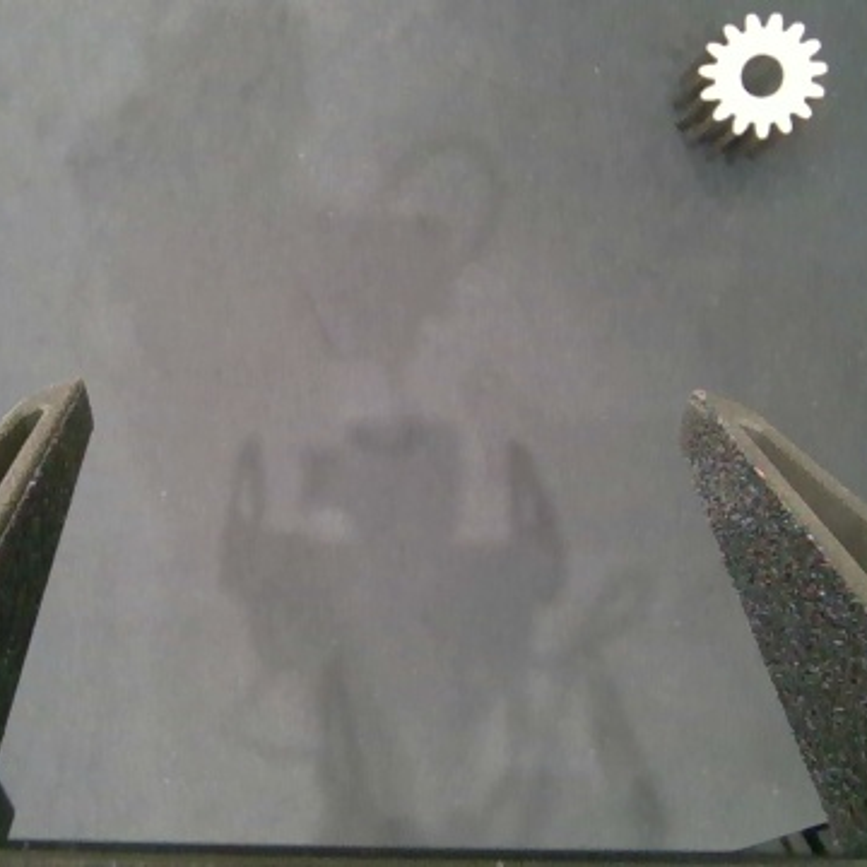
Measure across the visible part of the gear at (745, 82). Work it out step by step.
Actual size ≈ 4.1 cm
Edge pixels: (708, 45), (792, 128)
Size in pixels = √((792 - 708)² + (128 - 45)²) = 118 px
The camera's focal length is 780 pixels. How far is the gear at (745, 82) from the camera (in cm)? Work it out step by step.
Depth = focal length · actual size / size in pixels = 780 · 4.1 / 118 = 27.1 cm
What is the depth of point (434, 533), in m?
0.307
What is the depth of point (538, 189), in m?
0.300
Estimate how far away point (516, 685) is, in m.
0.307
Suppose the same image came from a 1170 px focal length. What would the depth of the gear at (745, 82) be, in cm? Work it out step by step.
Depth = focal length · actual size / size in pixels = 1170 · 4.1 / 118 = 40.7 cm
